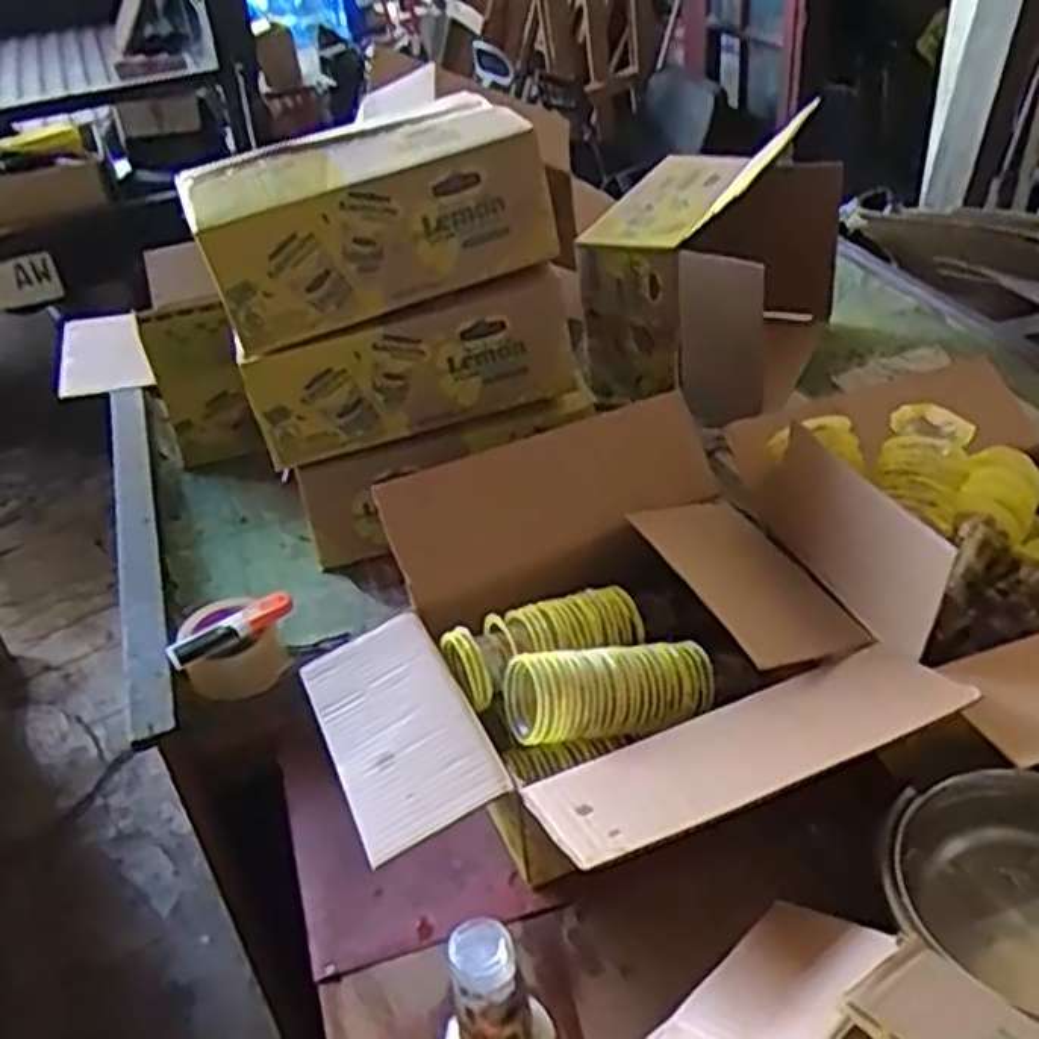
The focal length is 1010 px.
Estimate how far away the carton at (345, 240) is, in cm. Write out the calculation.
Endpoints: (205, 264), (544, 165)
True span ~ 36.1 cm
Apparent span = sqrt((544 - 205)**2 + (264 - 165)**2) = 353 px
Depth = focal length * true span / apparent span = 1010 * 36.1 / 353 = 103.3 cm
